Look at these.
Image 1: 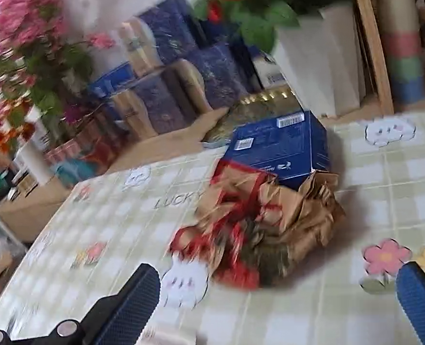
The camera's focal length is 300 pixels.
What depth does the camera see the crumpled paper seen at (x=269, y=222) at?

23.3 cm

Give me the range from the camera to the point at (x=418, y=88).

39.3 cm

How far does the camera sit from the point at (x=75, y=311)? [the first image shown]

34.9 cm

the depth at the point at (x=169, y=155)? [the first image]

68.6 cm

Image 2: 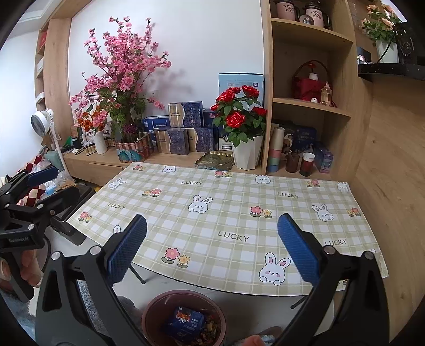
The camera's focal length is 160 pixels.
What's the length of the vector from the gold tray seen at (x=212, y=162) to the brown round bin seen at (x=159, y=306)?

76.8 cm

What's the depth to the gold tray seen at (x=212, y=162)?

93.4 cm

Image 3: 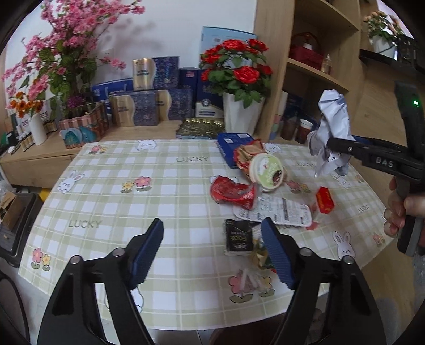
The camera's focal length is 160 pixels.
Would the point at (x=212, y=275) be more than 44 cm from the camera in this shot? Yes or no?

No

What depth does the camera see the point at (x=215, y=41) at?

58.9 cm

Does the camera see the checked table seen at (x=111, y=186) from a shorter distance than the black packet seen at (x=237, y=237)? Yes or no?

No

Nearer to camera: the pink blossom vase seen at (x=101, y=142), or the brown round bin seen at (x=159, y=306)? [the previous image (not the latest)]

The brown round bin

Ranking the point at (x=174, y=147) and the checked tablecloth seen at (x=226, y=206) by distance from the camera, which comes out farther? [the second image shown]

The point at (x=174, y=147)

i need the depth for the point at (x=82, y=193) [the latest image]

32.6 cm

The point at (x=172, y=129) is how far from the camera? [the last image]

69.6 cm

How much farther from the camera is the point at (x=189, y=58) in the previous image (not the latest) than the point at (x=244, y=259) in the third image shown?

65.8 cm

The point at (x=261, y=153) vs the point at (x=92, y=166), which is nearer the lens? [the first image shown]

The point at (x=261, y=153)

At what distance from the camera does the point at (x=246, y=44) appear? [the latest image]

39.7 cm

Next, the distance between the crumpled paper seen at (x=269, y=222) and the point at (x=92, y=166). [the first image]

68.8 cm

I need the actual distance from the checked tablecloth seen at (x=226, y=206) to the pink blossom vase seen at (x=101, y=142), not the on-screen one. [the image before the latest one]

120.6 cm

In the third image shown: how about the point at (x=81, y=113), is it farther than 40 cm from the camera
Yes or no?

Yes

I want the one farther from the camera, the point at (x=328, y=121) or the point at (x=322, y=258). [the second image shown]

The point at (x=328, y=121)

